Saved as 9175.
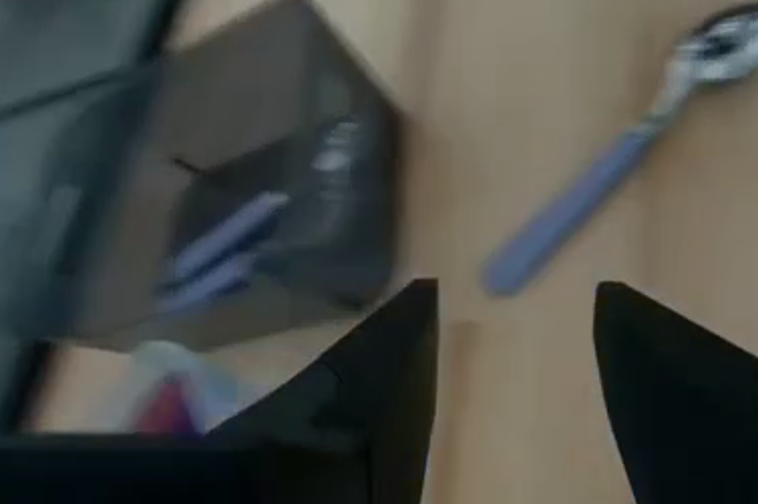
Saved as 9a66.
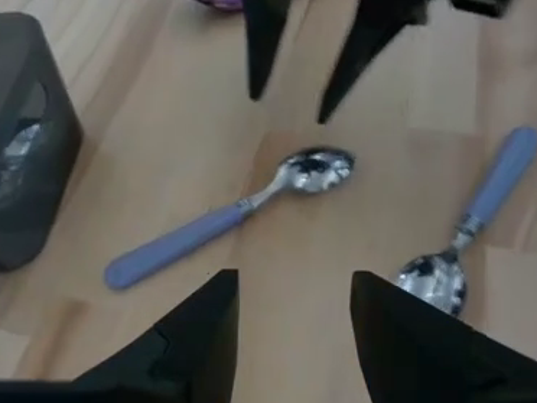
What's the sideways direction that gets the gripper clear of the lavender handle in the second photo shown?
right
